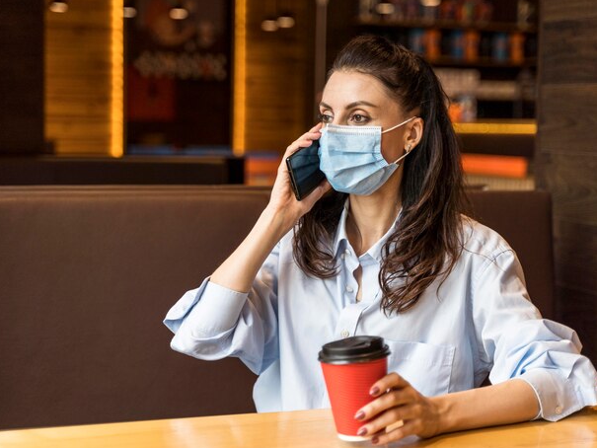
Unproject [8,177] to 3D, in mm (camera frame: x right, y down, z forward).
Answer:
(-1311, -212, 4169)

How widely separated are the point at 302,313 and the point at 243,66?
30.9 feet

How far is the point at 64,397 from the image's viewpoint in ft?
7.64

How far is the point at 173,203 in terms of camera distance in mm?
2394

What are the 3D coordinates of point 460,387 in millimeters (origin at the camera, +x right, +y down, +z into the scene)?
(312, 314, 1772)

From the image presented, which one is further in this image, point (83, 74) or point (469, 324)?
point (83, 74)

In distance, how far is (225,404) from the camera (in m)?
2.43

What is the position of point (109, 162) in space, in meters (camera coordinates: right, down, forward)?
(-0.88, -0.29, 4.27)

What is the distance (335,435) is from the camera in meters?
1.33

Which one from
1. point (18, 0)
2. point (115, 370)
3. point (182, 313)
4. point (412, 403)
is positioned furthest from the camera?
point (18, 0)

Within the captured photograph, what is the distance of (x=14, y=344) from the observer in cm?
229

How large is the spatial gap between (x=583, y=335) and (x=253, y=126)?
859cm

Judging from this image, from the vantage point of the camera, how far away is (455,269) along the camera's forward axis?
1.78m

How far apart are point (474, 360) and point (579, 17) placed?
1.33 meters

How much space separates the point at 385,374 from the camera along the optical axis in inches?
48.6

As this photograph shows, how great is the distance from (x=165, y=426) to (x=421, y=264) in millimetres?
636

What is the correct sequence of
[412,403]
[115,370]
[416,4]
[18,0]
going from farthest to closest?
[416,4], [18,0], [115,370], [412,403]

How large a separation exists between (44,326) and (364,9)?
7.83 metres

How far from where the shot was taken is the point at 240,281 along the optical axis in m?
1.74

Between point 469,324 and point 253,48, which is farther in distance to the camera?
point 253,48

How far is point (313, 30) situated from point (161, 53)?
2.00 m

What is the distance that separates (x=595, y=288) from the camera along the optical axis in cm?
267

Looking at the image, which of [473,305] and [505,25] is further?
[505,25]
